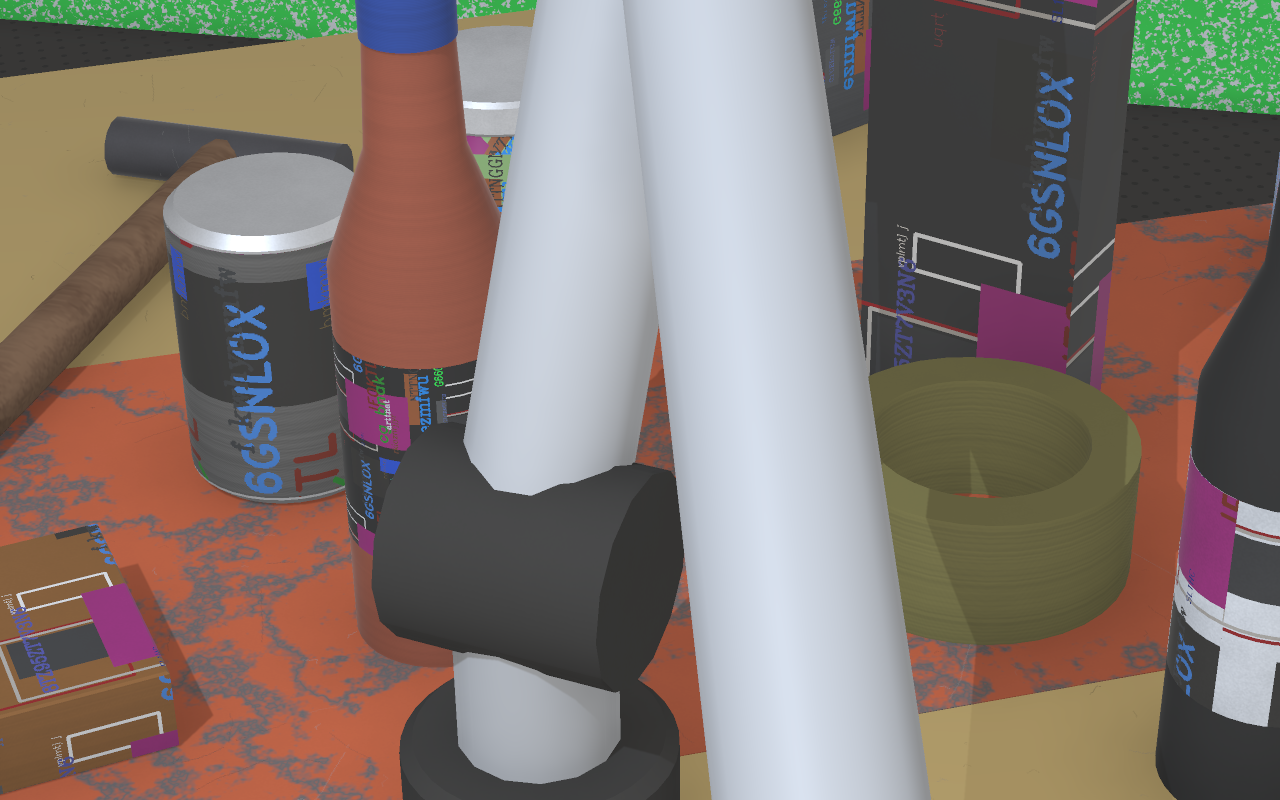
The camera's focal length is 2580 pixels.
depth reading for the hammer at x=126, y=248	42 inches
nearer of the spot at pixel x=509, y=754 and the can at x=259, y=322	the spot at pixel x=509, y=754
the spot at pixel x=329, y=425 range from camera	36 inches
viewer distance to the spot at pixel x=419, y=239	31 inches
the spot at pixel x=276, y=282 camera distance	35 inches
